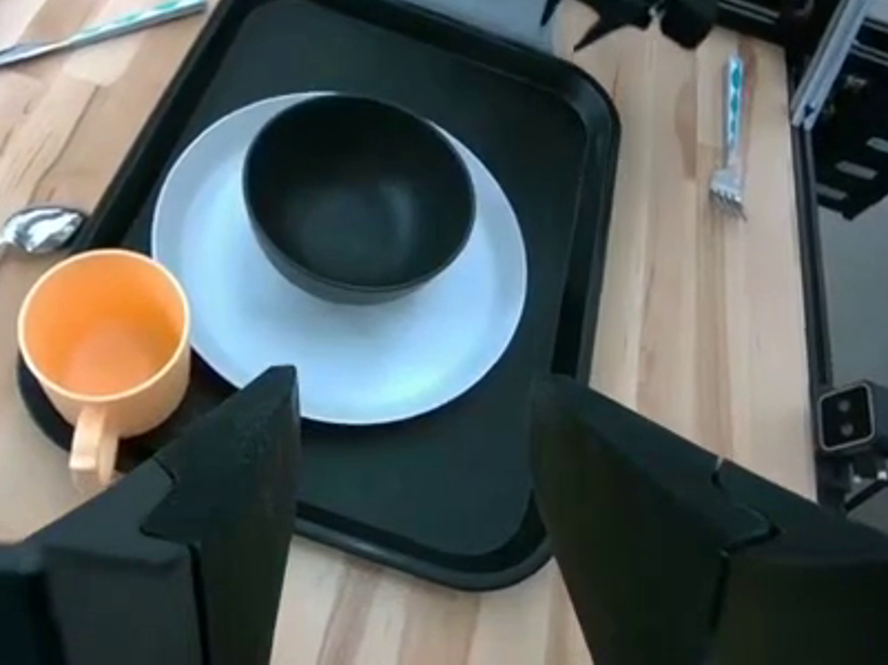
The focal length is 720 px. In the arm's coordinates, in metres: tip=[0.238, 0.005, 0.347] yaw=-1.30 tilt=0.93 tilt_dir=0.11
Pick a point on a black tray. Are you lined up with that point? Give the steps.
Black tray: at (415, 486)
Spot straight below the gripper: (243, 635)
Gap right in the image ≈ 0.102 m
Gap up in the image ≈ 0.087 m
Image right, in the arm's axes = (cos(yaw), sin(yaw)) = (cos(-1.30), sin(-1.30)) = (0.267, -0.964)
Image up, in the arm's axes = (-sin(yaw), cos(yaw)) = (0.964, 0.267)
Move = gap right · image right + gap up · image up = 0.102 · (0.267, -0.964) + 0.087 · (0.964, 0.267) = (0.111, -0.075) m
New position = tip + move = (0.238, 0.005) + (0.111, -0.075) = (0.349, -0.070) m
Distance to move = √(0.111² + (-0.075)²) = 0.134 m
Lined up (within 0.02 m)? 0.134 ≥ 0.02, so no
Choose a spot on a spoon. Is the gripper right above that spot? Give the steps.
Spoon: at (40, 229)
Spot straight below the gripper: (243, 635)
Gap right in the image ≈ -0.154 m
Gap up in the image ≈ 0.240 m
Image right, in the arm's axes = (cos(yaw), sin(yaw)) = (cos(-1.30), sin(-1.30)) = (0.267, -0.964)
Image up, in the arm's axes = (-sin(yaw), cos(yaw)) = (0.964, 0.267)
Move = gap right · image right + gap up · image up = -0.154 · (0.267, -0.964) + 0.240 · (0.964, 0.267) = (0.190, 0.213) m
New position = tip + move = (0.238, 0.005) + (0.190, 0.213) = (0.428, 0.218) m
Distance to move = √(0.190² + 0.213²) = 0.285 m
Lined up (within 0.02 m)? 0.285 ≥ 0.02, so no
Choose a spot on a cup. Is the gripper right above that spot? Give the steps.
Cup: at (105, 313)
Spot straight below the gripper: (243, 635)
Gap right in the image ≈ -0.100 m
Gap up in the image ≈ 0.172 m
Image right, in the arm's axes = (cos(yaw), sin(yaw)) = (cos(-1.30), sin(-1.30)) = (0.267, -0.964)
Image up, in the arm's axes = (-sin(yaw), cos(yaw)) = (0.964, 0.267)
Move = gap right · image right + gap up · image up = -0.100 · (0.267, -0.964) + 0.172 · (0.964, 0.267) = (0.139, 0.142) m
New position = tip + move = (0.238, 0.005) + (0.139, 0.142) = (0.377, 0.147) m
Distance to move = √(0.139² + 0.142²) = 0.199 m
Lined up (within 0.02 m)? 0.199 ≥ 0.02, so no
